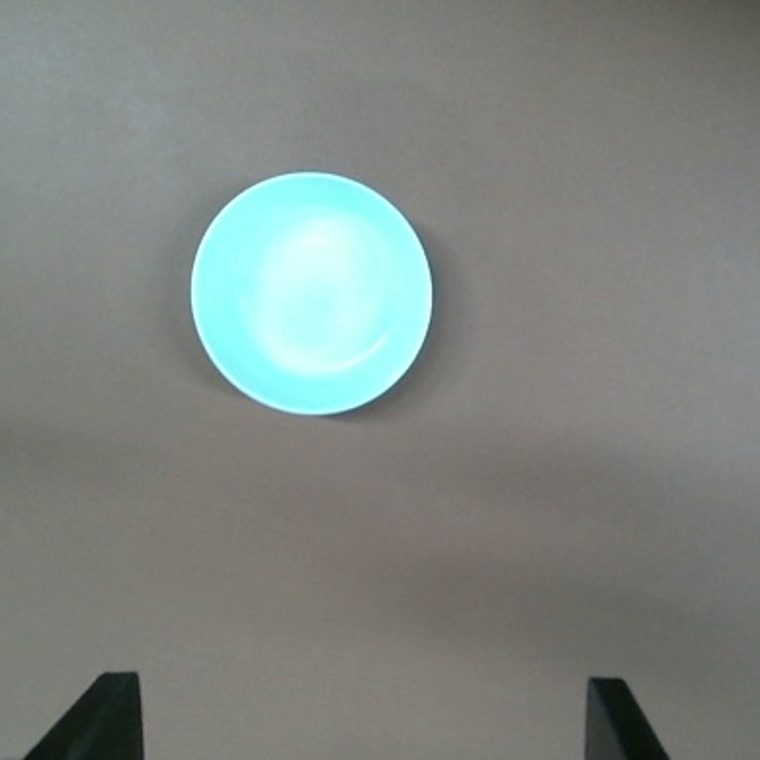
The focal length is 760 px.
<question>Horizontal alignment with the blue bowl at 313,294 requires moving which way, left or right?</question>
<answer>left</answer>
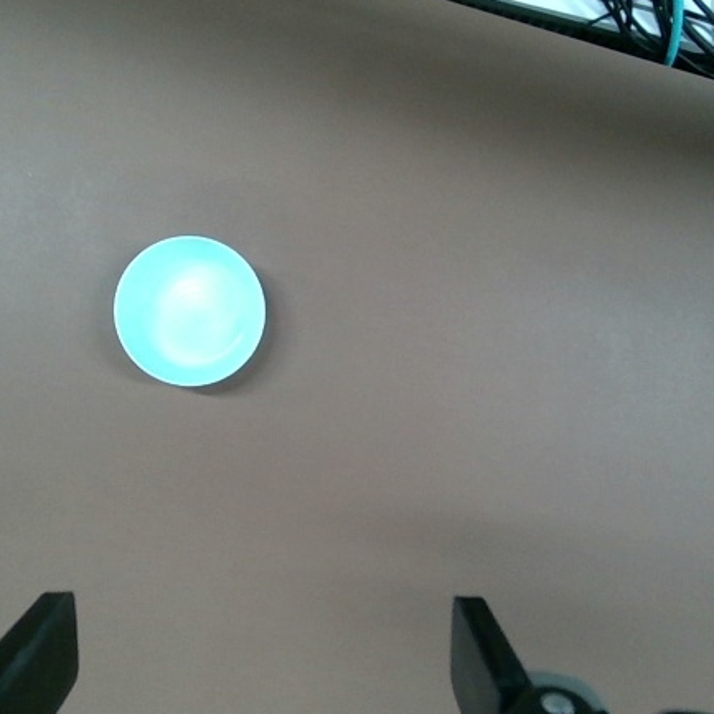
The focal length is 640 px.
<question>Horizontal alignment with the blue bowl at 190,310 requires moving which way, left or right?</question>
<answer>left</answer>
